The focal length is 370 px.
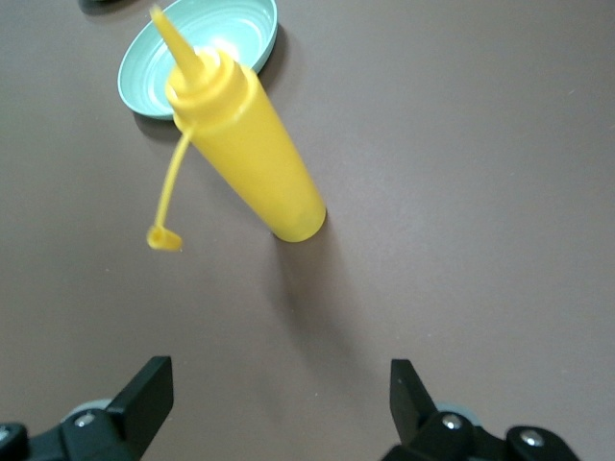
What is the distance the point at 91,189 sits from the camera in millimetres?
399

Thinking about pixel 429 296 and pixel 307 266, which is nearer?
pixel 429 296

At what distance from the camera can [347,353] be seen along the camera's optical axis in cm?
24.7

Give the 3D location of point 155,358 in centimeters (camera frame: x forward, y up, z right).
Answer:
(14.4, -4.9, -6.0)

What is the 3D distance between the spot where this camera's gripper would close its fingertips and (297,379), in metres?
0.095

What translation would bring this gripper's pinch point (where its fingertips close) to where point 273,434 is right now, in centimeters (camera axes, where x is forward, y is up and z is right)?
(7.6, -7.2, -1.3)

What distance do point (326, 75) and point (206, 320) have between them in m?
0.251

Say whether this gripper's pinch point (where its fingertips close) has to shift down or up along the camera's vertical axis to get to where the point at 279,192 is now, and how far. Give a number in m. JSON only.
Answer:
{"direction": "up", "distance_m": 0.084}

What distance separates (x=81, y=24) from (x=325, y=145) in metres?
0.506

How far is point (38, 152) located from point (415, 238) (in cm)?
47.0

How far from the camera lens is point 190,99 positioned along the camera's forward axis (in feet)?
0.550

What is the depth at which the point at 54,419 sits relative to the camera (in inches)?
11.66

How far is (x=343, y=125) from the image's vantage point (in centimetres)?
32.7

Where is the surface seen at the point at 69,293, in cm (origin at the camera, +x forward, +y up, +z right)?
(34.7, -5.8, -22.6)

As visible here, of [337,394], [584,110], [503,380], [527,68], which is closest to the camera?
[503,380]

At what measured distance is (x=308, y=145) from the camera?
12.99 inches

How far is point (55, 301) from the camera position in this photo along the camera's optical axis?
34.9 cm

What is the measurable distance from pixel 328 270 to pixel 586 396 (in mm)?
167

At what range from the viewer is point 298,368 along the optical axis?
0.253 metres

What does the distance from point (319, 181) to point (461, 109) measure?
127mm

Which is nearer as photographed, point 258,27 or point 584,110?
point 584,110

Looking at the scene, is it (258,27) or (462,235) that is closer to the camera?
(462,235)

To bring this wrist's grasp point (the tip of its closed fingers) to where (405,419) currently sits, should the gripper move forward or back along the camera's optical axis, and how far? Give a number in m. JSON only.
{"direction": "back", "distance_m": 0.038}

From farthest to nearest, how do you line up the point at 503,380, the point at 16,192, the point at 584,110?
the point at 16,192 → the point at 584,110 → the point at 503,380

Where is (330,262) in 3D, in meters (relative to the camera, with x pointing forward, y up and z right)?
(0.278, -0.023, 0.015)

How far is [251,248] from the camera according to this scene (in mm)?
305

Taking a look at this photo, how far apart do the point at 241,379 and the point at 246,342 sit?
26mm
